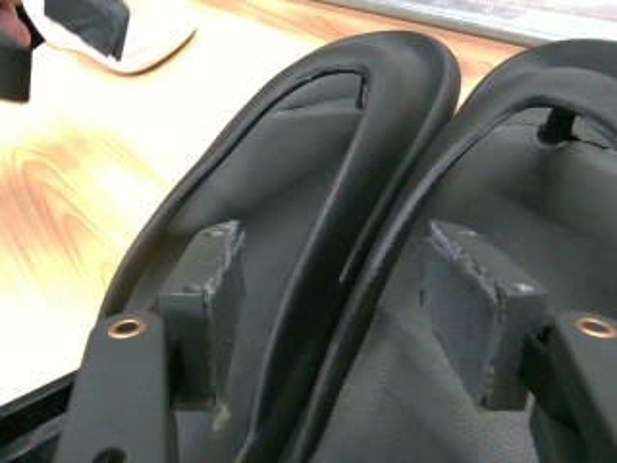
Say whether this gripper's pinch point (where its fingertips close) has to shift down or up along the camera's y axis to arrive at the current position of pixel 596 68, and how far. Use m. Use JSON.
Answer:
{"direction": "up", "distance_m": 0.083}

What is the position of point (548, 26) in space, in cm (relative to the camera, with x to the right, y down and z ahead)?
(13.2, -11.3, 23.2)

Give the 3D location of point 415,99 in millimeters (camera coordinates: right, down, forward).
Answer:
(47, -58, 185)

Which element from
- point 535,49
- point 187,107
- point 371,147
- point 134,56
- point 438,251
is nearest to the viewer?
point 438,251

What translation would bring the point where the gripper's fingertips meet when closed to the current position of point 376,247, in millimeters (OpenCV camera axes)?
(17, -1, 35)

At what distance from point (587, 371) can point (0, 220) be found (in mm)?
339

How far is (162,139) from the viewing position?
282 mm

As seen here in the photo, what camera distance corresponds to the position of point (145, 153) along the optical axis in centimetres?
27.8

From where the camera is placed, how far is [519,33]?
23.3 centimetres

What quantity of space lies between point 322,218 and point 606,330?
0.296 ft

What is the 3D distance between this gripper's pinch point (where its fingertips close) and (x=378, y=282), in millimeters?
43

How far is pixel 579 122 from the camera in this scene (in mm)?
181

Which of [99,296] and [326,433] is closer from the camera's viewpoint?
[326,433]

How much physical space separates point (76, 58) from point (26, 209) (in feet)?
0.594

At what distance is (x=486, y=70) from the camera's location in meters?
0.233

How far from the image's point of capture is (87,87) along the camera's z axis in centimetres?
35.0

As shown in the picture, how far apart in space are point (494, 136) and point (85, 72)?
345 millimetres

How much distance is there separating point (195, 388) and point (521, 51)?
0.801 feet

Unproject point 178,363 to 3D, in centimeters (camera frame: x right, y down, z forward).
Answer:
(-2.2, 2.3, 7.1)

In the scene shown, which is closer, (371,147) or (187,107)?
(371,147)

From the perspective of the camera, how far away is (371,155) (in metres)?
0.157

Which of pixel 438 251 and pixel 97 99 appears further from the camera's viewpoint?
pixel 97 99

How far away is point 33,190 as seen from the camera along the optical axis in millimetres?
293

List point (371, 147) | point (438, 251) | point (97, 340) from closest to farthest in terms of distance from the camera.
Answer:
point (97, 340) < point (438, 251) < point (371, 147)

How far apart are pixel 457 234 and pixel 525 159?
0.360ft

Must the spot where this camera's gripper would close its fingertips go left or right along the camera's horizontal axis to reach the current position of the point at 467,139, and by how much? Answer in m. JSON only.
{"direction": "right", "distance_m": 0.046}

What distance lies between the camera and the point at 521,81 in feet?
0.481
